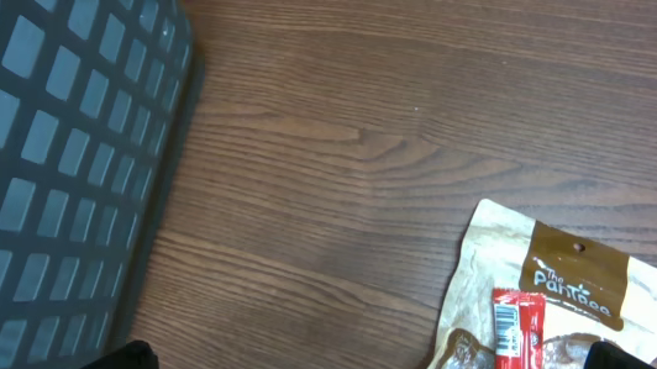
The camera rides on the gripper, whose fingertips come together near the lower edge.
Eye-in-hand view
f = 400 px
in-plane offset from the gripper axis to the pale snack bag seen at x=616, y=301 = 17.0 centimeters to the right, 9.3 centimeters down.
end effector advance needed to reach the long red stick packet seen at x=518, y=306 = 14.2 centimeters.
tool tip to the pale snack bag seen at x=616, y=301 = 24.4 centimeters.
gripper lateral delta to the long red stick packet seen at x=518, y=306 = 10.2 centimeters to the right.
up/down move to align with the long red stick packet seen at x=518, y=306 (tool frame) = 9.3 centimeters down.
